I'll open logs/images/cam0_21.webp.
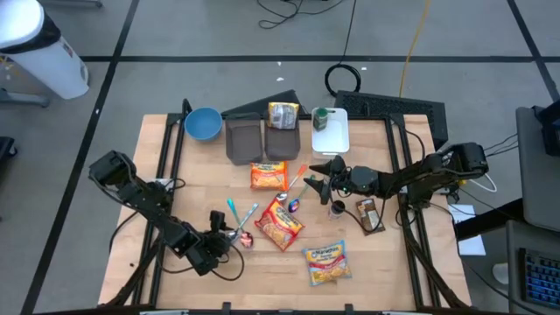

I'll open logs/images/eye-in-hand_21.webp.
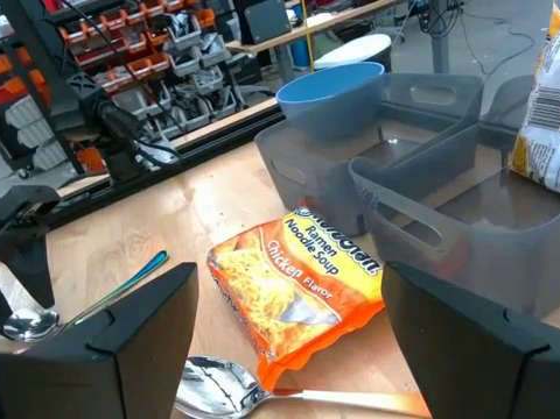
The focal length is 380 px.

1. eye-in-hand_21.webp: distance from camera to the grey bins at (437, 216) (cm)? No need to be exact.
~21cm
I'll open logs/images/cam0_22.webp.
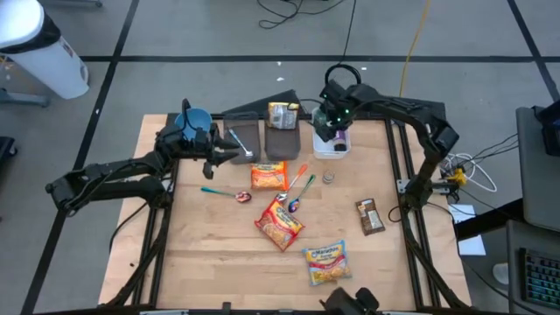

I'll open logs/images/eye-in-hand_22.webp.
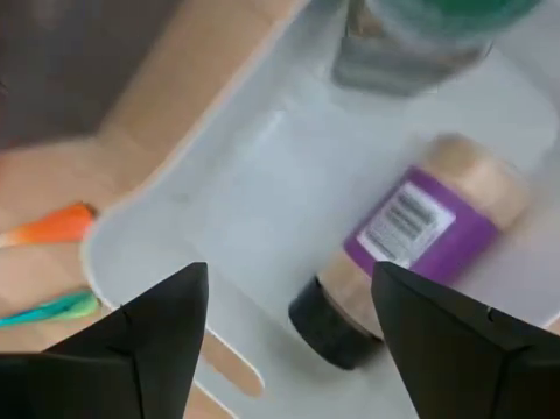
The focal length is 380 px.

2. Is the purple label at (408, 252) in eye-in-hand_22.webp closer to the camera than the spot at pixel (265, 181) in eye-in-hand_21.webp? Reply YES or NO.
YES
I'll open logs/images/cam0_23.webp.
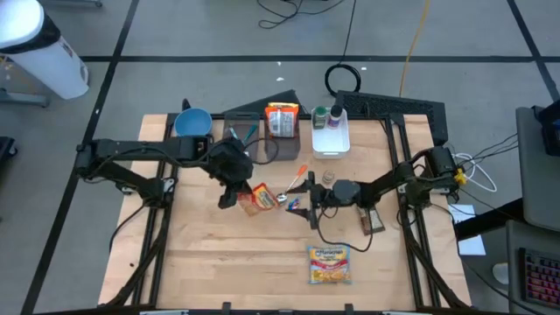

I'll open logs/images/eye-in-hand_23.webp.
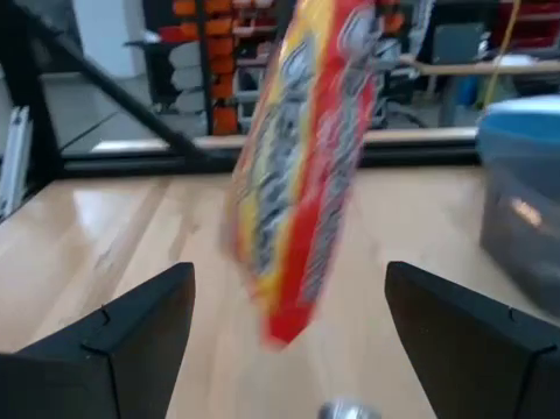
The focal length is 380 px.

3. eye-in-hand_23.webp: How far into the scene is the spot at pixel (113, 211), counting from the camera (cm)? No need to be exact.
~44cm
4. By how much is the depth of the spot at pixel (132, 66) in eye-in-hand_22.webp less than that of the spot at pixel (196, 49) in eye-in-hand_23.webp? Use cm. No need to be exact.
220cm
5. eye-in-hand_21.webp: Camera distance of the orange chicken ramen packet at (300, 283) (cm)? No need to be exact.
~26cm
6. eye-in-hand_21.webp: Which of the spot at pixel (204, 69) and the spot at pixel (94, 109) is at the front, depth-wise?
The spot at pixel (94, 109)
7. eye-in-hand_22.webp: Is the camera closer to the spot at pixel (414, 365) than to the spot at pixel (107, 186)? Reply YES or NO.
YES
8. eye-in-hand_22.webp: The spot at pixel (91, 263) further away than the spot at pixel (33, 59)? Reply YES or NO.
NO
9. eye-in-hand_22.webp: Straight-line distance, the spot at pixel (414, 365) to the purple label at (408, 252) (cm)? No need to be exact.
~8cm
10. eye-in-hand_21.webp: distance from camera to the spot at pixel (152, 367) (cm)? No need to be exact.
~7cm
